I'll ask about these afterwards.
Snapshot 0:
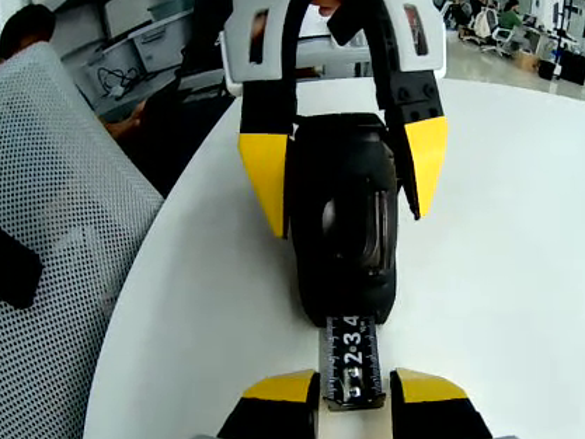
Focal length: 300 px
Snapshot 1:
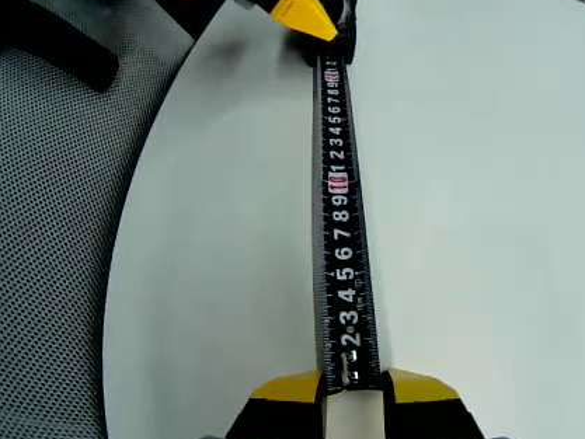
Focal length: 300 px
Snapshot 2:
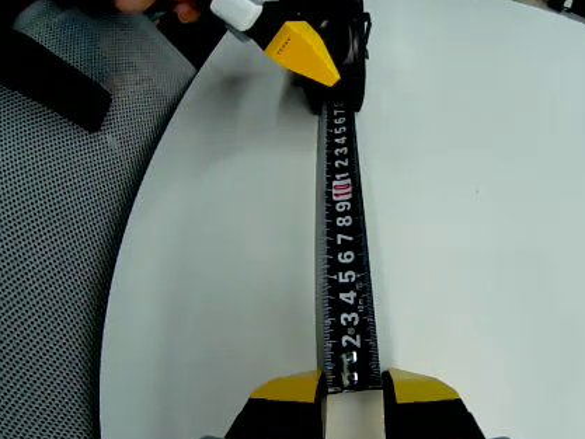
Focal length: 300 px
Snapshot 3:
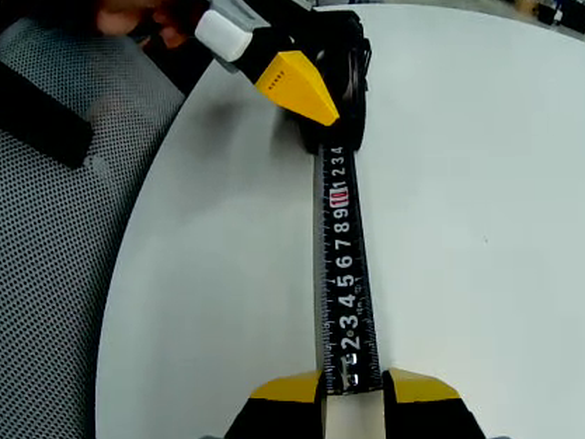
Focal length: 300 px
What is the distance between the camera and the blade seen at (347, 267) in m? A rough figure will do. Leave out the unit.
0.14
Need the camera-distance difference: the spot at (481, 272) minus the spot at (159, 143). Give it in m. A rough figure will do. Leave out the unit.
-0.14
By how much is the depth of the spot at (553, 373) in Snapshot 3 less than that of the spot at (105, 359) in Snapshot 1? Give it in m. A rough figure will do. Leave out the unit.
0.06
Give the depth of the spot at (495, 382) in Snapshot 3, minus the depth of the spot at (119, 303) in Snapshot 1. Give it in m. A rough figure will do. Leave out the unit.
-0.06
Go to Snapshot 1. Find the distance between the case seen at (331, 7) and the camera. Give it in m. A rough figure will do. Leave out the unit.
0.18
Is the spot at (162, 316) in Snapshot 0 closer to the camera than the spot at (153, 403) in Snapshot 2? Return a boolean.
false
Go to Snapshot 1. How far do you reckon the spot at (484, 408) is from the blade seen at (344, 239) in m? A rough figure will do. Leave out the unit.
0.11
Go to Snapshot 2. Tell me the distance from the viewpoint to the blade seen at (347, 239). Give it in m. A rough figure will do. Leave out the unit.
0.14
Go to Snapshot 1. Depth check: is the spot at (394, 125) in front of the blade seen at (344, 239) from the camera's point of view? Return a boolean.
false
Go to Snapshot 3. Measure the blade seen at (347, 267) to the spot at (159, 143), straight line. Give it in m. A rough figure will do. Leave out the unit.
0.24
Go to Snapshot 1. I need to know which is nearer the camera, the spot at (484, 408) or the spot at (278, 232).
spot at (484, 408)
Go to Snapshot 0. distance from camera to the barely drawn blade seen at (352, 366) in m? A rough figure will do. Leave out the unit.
0.11
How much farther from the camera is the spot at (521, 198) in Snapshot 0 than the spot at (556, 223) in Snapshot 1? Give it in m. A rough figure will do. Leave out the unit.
0.06
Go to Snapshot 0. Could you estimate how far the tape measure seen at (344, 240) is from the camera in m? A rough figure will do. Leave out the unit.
0.11
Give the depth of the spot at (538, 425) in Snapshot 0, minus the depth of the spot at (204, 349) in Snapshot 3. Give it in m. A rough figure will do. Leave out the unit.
-0.07
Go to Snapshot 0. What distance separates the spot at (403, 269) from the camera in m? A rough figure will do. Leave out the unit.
0.16
